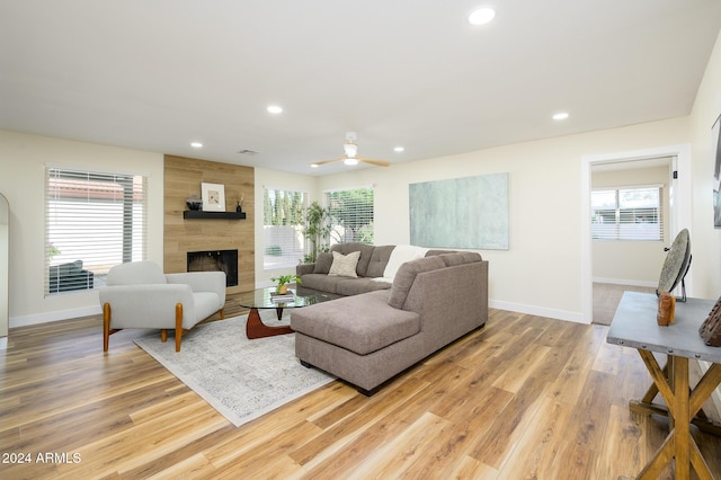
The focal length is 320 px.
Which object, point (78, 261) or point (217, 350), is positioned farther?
point (78, 261)

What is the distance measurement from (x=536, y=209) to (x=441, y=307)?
2.54 metres

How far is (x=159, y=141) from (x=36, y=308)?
8.80 ft

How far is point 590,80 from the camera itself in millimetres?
2678

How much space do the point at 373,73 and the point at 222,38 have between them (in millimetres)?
1108

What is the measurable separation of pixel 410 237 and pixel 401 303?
3.15 m

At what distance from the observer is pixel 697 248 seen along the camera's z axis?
2934 millimetres

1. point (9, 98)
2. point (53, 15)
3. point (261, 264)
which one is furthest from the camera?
point (261, 264)

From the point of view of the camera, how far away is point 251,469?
1.63 metres

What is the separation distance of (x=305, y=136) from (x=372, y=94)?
5.34 feet

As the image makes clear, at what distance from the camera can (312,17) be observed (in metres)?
1.90

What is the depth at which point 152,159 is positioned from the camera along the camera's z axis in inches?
202

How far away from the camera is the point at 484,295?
3879mm

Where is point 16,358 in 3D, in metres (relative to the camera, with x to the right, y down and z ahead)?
(-3.22, 1.11, 3.00)

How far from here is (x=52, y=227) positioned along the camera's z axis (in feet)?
14.1

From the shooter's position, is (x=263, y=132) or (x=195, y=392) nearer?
(x=195, y=392)

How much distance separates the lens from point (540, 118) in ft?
11.8

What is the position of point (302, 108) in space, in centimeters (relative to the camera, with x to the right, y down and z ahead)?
(-60, -136, 332)

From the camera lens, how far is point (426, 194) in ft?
18.5

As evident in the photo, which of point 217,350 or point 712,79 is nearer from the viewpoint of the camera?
point 712,79

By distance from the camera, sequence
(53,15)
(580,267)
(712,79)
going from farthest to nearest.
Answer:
(580,267) > (712,79) > (53,15)

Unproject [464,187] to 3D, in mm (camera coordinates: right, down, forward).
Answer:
(1674, -841, 5164)

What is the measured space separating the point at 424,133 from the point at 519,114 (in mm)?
1134
